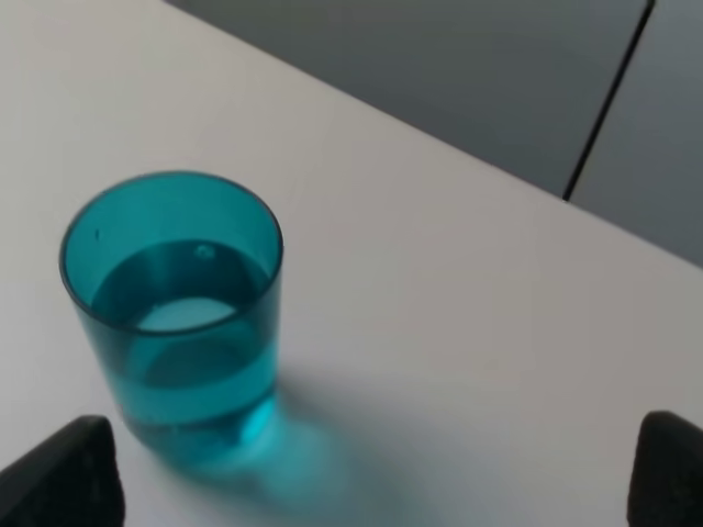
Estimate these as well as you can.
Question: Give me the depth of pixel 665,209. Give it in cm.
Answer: 49.8 centimetres

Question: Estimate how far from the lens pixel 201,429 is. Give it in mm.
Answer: 250 millimetres

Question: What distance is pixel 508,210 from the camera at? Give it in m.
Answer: 0.378 metres

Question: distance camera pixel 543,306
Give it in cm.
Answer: 33.8 centimetres

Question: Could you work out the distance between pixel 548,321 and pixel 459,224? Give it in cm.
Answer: 7.2 centimetres

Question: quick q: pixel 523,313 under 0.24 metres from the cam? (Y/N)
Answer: N

